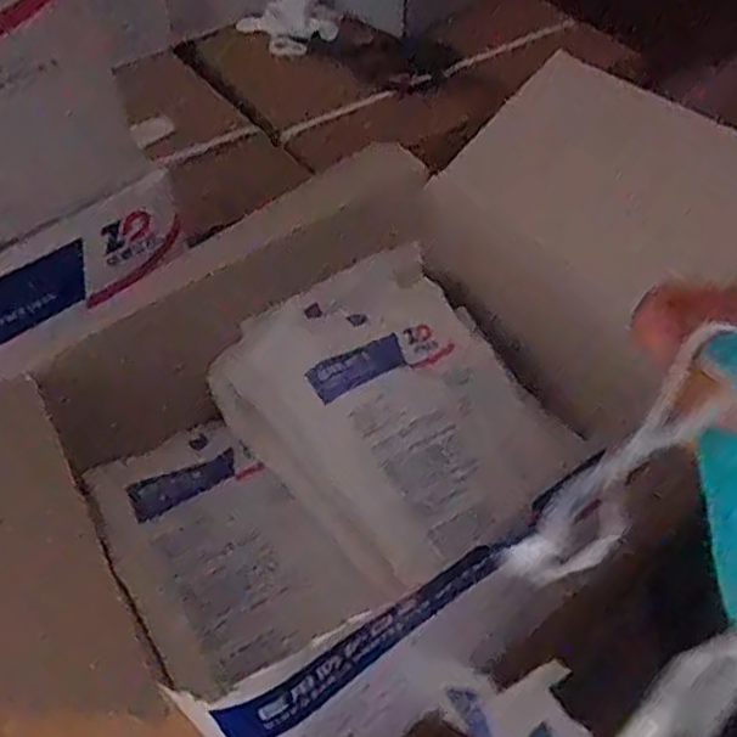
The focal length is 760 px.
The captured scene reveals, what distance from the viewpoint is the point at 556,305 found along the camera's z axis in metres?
0.42

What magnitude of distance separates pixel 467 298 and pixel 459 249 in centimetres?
3.6

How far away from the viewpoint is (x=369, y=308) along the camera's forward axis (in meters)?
0.46

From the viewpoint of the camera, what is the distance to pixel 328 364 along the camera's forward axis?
0.43 meters

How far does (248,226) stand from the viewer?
500mm

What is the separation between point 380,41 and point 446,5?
0.361 feet

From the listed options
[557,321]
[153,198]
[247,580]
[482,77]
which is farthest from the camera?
[482,77]

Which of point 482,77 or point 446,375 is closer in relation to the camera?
point 446,375

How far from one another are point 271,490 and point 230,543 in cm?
3.4

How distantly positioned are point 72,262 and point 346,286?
167 mm

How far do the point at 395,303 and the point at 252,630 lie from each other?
8.08 inches

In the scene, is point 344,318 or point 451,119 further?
point 451,119

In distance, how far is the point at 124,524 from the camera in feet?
1.31

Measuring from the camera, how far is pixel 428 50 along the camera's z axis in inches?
35.10

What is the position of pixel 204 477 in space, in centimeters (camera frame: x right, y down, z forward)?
(-9.0, 6.0, 41.7)

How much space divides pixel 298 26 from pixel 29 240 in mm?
643

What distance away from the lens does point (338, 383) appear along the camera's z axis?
0.42 m

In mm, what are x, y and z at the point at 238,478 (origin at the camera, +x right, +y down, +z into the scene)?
(-71, 60, 414)

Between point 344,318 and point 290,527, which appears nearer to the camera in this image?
point 290,527

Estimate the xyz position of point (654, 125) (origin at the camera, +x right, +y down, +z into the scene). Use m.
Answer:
(0.116, -0.099, 0.309)

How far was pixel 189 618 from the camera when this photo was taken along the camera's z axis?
370 millimetres

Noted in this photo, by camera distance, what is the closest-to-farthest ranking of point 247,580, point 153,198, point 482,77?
1. point 247,580
2. point 153,198
3. point 482,77

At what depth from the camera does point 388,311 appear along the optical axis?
18.08 inches
